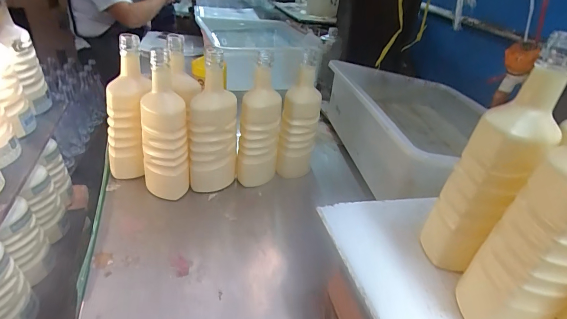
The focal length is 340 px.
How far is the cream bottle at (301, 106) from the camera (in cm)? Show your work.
Edge pixels: (309, 49), (291, 178)
Physical size ≈ 26.2 cm
Size in the image = √((309 − 291)² + (178 − 49)²) = 130 px
Distance from the camera = focal length × physical size / size in the image = 340 × 26.2 / 130 = 68.5 cm
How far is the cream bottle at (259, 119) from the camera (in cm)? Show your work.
Edge pixels: (266, 50), (253, 187)
Physical size ≈ 26.0 cm
Size in the image = √((266 − 253)² + (187 − 50)²) = 138 px
Distance from the camera = focal length × physical size / size in the image = 340 × 26.0 / 138 = 64.1 cm
